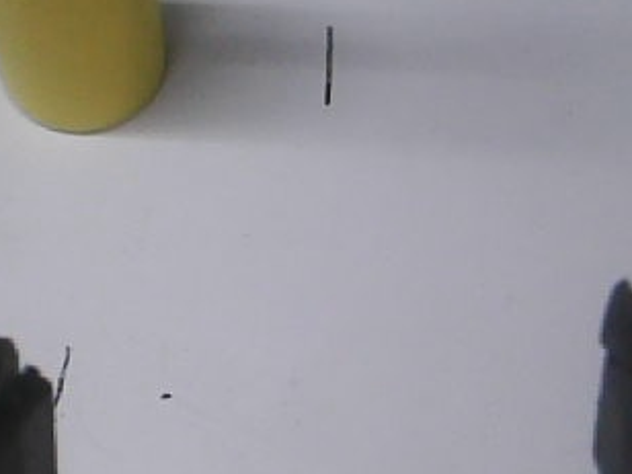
* **depth of point (13, 128):** 14.7 inches.
* **point (614, 395) or point (230, 120) nearer camera:** Point (614, 395).
* **distance between point (528, 257) and point (13, 128):** 7.7 inches.
* **spatial distance point (230, 120) to point (587, 230):** 5.5 inches.
